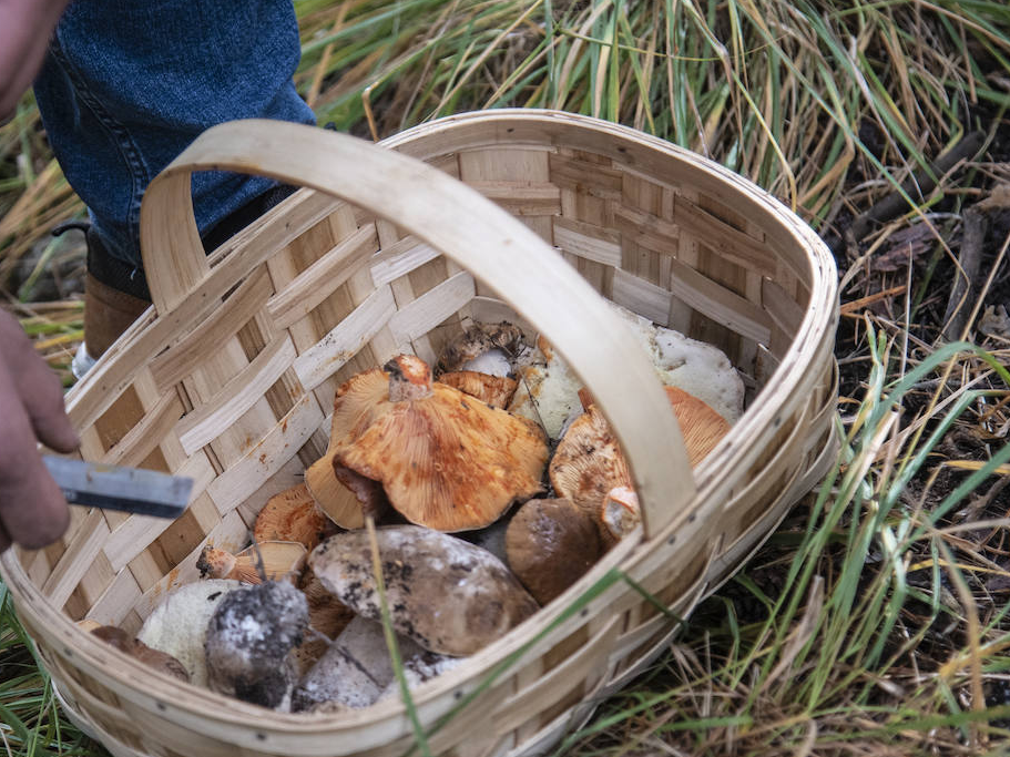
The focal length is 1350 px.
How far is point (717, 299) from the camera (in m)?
0.784
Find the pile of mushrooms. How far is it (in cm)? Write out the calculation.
Position in the image: (435, 513)
Opposite edges: (165, 674), (714, 349)
Size in the image = √((714 − 165)² + (674 − 349)²) = 638 px
True size ≈ 32.9 cm
Distance from the camera = focal length × true size / size in the image = 1350 × 32.9 / 638 = 69.6 cm
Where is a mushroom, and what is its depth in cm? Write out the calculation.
Position in the image: (426, 585)
Opposite edges: (312, 552), (531, 614)
Size in the image = √((531 − 312)² + (614 − 552)²) = 228 px
True size ≈ 10.8 cm
Distance from the camera = focal length × true size / size in the image = 1350 × 10.8 / 228 = 63.9 cm
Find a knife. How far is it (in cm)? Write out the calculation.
Position in the image: (121, 487)
Opposite edges: (47, 468), (189, 500)
Size in the image = √((189 − 47)² + (500 − 468)²) = 146 px
True size ≈ 6.5 cm
Distance from the camera = focal length × true size / size in the image = 1350 × 6.5 / 146 = 60.1 cm
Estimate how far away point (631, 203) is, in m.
0.798
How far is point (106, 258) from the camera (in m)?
0.868
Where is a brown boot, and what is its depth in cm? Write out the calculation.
Position in the image: (105, 314)
Opposite edges: (92, 357), (115, 288)
Size in the image = √((115 − 92)² + (357 − 288)²) = 73 px
True size ≈ 4.7 cm
Distance from the camera = focal length × true size / size in the image = 1350 × 4.7 / 73 = 86.9 cm
